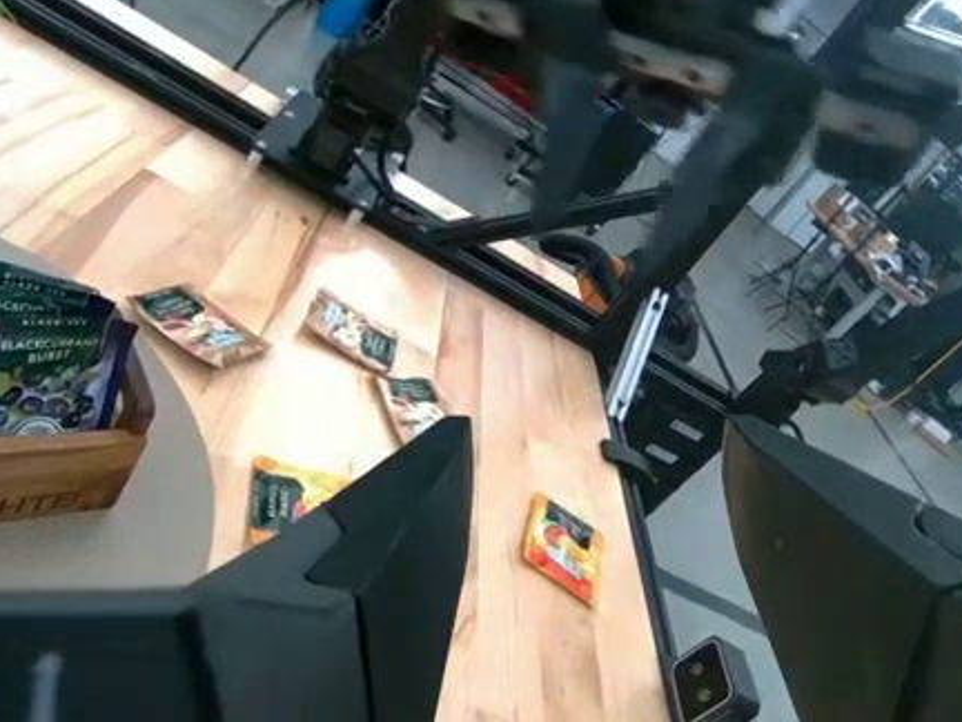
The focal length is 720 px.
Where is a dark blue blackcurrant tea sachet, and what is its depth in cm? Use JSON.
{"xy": [18, 339], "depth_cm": 28.9}
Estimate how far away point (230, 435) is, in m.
0.42
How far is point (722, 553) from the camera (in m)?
2.46
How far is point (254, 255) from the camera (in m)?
0.58
